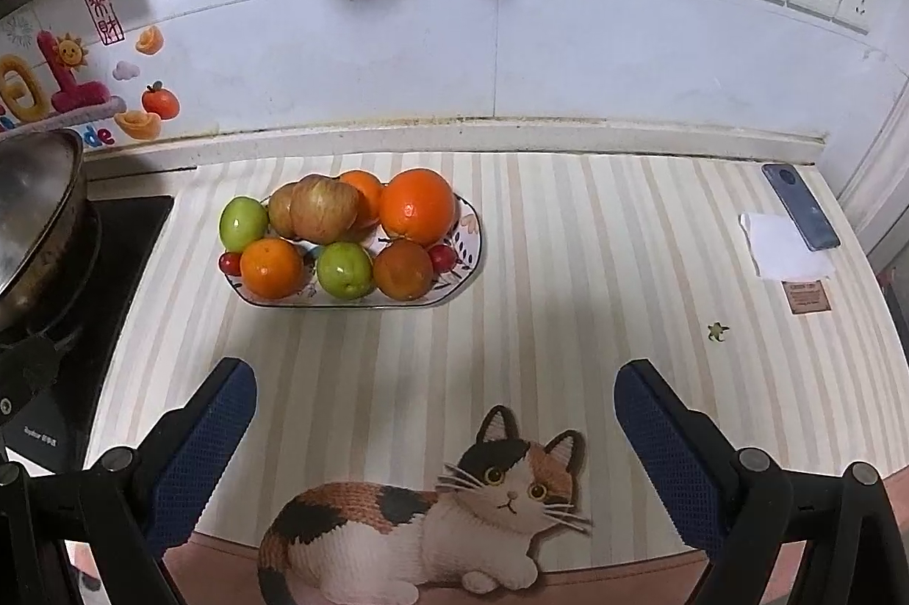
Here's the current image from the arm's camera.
[INFO] breadth of the big orange near [418, 202] (cm): 7.5
